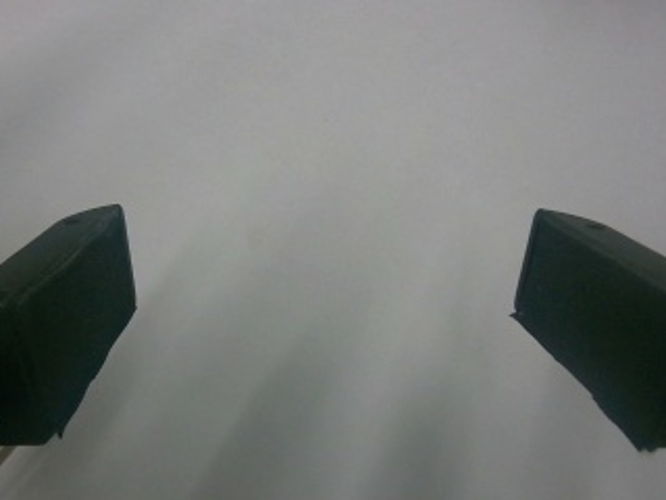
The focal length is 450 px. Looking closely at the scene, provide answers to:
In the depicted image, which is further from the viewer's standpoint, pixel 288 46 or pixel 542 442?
pixel 288 46

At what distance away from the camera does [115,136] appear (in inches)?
7.56

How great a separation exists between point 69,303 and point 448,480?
3.89 inches

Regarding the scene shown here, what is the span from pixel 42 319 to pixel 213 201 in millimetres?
110

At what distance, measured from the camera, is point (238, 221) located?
164mm

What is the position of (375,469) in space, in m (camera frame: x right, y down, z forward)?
(0.011, 0.057, 0.117)

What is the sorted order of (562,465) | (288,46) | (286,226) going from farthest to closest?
(288,46)
(286,226)
(562,465)

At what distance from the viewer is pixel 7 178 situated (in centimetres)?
17.9

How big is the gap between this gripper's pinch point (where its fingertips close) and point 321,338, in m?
0.044

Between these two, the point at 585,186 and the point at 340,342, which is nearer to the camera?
the point at 340,342

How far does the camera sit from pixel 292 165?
0.587ft

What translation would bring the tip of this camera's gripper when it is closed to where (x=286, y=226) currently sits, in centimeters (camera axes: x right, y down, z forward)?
(-1.3, -0.4, 5.5)

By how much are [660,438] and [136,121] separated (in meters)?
0.205

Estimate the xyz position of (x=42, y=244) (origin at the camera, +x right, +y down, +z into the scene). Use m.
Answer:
(-0.051, -0.001, 0.075)

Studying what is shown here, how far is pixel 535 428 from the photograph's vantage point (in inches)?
4.86

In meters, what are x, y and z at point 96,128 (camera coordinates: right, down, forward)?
(-0.107, -0.055, 0.195)

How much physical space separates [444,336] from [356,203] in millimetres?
57

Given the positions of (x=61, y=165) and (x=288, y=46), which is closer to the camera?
(x=61, y=165)

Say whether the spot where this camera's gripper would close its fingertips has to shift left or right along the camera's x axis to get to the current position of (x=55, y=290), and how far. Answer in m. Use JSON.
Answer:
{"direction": "left", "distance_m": 0.039}

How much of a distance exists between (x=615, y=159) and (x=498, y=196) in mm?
48

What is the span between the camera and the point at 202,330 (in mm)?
140

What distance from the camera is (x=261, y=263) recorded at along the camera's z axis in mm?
153

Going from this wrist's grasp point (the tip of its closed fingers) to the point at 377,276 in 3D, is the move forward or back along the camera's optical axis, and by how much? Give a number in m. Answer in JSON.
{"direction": "forward", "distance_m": 0.042}

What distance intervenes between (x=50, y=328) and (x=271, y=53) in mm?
191

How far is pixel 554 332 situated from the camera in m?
0.090

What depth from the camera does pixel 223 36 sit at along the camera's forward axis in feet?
0.760

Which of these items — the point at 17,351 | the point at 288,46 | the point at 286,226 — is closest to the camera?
the point at 17,351
